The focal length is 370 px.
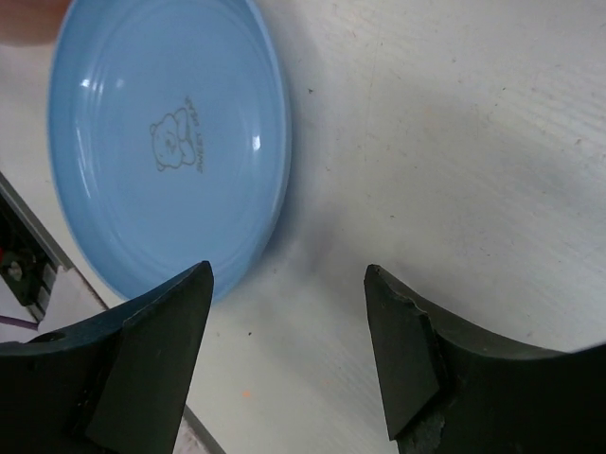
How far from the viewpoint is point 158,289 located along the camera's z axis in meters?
0.11

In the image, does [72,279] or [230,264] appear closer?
[230,264]

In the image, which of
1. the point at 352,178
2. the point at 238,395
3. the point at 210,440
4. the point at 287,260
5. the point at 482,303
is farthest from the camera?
the point at 210,440

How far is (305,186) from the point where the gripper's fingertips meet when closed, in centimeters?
5.4

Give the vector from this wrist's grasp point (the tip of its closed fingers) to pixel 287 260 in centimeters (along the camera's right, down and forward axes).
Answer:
(-0.2, -0.2, 4.8)

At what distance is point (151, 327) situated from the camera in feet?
0.30

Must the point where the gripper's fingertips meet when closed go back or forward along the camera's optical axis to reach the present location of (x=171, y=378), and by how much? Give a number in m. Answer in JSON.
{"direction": "back", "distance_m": 0.043}

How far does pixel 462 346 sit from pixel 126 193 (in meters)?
0.24

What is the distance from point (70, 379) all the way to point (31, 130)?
34.8 centimetres

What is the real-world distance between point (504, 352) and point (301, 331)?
0.466 feet

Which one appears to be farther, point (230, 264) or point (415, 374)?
point (230, 264)

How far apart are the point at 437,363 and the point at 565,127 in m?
0.11

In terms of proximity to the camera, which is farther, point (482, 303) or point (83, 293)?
point (83, 293)

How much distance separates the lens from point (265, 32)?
15.5cm

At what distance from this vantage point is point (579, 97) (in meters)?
0.12

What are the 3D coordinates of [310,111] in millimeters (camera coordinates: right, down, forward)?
(3, -58, 178)

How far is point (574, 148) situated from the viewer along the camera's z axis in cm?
12.7

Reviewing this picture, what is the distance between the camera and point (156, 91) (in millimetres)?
223

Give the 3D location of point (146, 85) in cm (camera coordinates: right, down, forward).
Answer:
(-9.7, -9.1, 22.7)

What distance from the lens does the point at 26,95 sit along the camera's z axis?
1.044ft

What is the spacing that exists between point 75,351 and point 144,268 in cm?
19.3

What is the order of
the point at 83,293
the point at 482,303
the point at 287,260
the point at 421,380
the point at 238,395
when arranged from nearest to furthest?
the point at 421,380, the point at 482,303, the point at 287,260, the point at 238,395, the point at 83,293

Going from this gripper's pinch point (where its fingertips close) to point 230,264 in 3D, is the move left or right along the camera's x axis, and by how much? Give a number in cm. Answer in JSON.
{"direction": "left", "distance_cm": 3.4}

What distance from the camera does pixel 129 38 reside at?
0.735 ft

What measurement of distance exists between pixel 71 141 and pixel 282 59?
0.558 feet

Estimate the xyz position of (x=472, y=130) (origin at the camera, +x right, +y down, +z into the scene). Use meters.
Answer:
(0.066, -0.039, 0.143)

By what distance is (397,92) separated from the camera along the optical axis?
0.510ft
